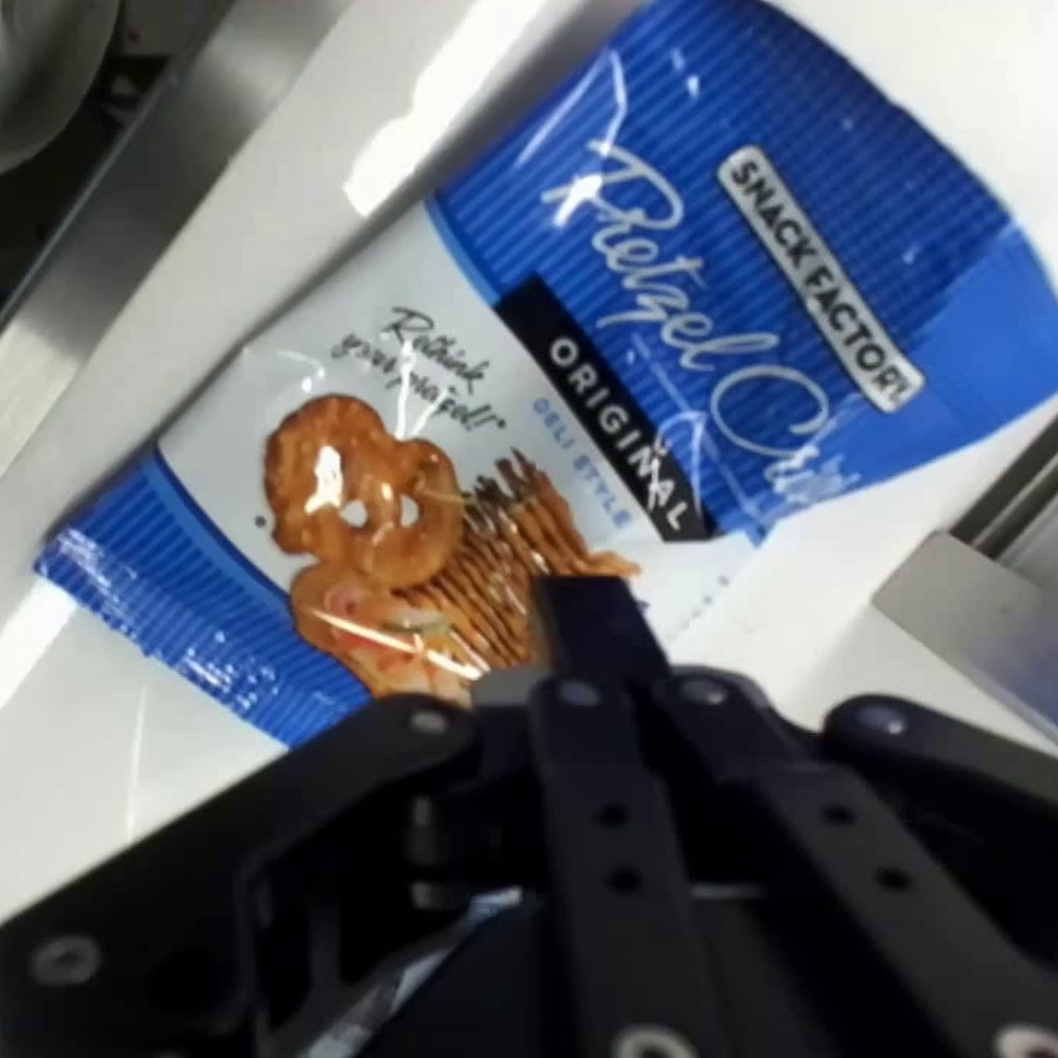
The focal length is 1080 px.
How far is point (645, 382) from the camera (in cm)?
21.1
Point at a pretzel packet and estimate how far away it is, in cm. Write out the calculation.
Location: (707, 310)
Edge pixels: (243, 716), (928, 133)
Span in the image = √((928 − 243)² + (716 − 133)²) = 900 px
Actual span ≈ 17.3 cm
Depth = focal length × actual span ÷ span in the image = 1080 × 17.3 ÷ 900 = 20.8 cm
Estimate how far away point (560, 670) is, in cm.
13.8
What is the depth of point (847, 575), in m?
0.27
